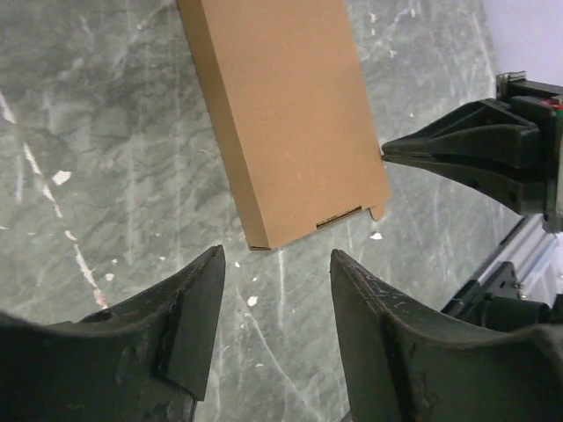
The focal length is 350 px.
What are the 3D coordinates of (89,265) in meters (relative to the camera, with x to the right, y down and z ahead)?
(-0.106, 0.029, 0.189)

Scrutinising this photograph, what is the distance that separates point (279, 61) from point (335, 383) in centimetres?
25.6

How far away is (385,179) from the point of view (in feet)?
0.97

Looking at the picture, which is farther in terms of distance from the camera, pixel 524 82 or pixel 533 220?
pixel 533 220

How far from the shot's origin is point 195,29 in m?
0.22

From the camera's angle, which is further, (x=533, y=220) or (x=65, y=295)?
(x=533, y=220)

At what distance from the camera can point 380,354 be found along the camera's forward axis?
0.08 meters

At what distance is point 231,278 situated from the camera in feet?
0.78

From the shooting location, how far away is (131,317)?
0.246ft

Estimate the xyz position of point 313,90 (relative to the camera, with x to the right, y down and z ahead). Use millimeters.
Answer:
(24, -90, 252)

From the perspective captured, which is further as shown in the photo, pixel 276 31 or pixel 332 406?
pixel 332 406

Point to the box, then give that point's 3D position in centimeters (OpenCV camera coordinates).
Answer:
(290, 115), at (0.7, -6.8, 23.9)

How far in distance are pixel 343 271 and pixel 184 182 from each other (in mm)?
138

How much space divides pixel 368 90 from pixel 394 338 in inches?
12.16

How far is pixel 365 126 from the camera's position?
284 mm

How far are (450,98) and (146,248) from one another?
40.0 cm

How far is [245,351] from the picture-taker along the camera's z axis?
24.0 cm

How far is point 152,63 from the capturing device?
216 millimetres
